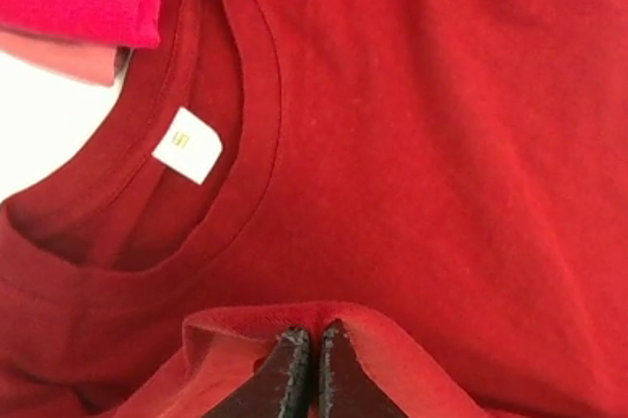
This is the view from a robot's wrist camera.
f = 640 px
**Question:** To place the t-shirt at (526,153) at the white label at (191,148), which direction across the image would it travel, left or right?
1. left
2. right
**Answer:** 1. left

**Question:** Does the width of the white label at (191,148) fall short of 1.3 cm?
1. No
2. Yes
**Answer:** 1. No

